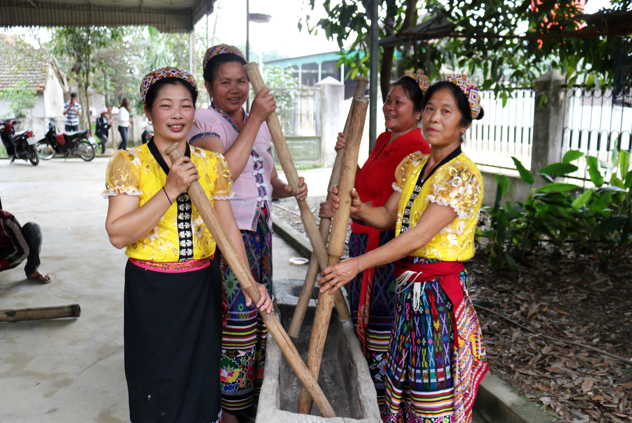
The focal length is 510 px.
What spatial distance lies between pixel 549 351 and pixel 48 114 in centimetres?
2243

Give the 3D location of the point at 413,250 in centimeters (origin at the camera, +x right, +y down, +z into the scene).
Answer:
(36, 14, 185)

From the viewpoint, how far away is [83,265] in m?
5.12

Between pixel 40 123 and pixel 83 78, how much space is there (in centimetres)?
272

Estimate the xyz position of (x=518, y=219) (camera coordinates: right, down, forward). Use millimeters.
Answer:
(1749, 66, 4383)

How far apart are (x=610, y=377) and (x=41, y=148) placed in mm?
14113

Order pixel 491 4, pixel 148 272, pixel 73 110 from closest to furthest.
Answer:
pixel 148 272 < pixel 491 4 < pixel 73 110

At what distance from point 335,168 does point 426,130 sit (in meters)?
0.67

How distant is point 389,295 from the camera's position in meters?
2.48

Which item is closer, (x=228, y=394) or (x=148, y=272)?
(x=148, y=272)

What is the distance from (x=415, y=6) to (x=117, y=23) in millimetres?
3980

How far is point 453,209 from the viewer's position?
5.98 feet

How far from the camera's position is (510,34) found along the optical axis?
11.2 feet

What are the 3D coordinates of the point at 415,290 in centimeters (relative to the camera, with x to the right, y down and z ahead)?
(38, 30, 193)

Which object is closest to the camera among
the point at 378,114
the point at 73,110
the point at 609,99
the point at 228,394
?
the point at 228,394

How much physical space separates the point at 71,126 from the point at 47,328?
11.7m

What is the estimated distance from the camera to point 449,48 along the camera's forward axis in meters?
4.68

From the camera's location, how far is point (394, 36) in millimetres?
3727

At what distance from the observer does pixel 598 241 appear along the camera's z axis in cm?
407

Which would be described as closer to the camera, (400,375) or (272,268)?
(400,375)

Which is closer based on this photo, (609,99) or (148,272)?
(148,272)

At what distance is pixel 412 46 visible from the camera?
14.8 feet

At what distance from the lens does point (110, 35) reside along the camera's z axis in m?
14.4
